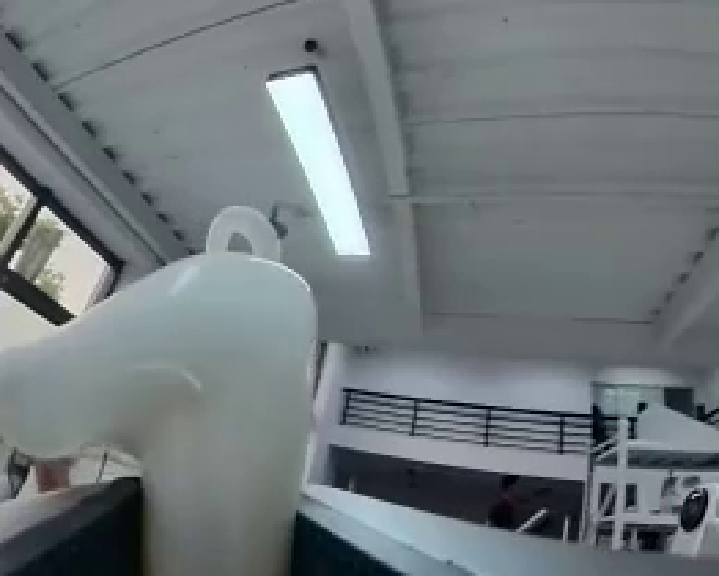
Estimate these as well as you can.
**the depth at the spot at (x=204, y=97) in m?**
1.87 metres.

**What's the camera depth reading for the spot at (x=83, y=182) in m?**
2.13 metres.

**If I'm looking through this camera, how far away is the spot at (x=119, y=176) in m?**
2.34 metres.

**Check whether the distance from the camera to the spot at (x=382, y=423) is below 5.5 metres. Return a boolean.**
False

